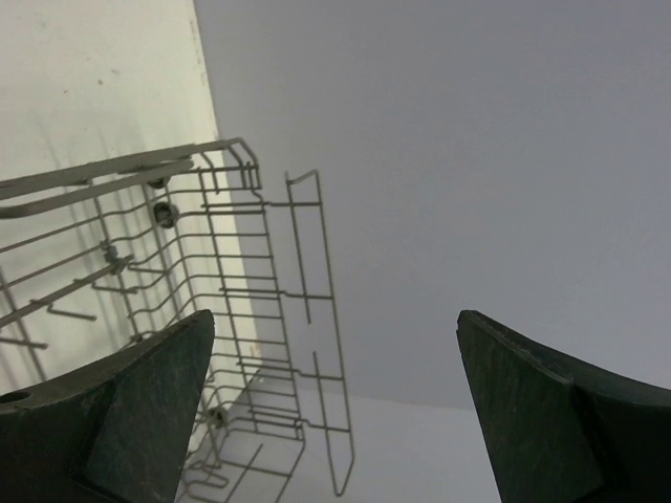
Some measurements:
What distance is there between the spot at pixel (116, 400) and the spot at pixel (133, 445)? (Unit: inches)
0.5 inches

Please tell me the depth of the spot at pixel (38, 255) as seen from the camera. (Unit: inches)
15.3 inches

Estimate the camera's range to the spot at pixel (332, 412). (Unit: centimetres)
75.3 centimetres

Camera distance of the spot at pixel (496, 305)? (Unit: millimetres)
628 millimetres

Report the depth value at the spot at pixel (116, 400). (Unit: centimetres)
8.4 centimetres

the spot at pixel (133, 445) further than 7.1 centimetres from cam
yep

